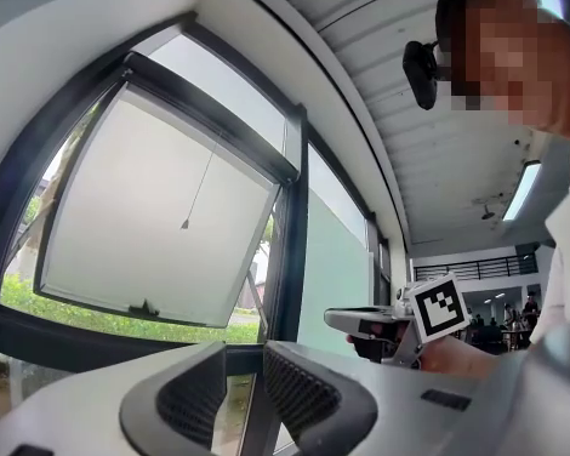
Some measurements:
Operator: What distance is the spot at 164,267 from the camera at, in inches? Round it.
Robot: About 23in.
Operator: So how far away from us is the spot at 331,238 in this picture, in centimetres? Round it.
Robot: I'd say 138cm.
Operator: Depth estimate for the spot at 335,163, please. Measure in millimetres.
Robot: Estimated at 1740mm.
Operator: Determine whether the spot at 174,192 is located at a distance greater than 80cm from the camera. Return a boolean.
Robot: False
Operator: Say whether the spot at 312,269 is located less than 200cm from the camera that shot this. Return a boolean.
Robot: True
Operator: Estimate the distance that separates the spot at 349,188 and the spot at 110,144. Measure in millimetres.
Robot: Somewhere around 2015mm.
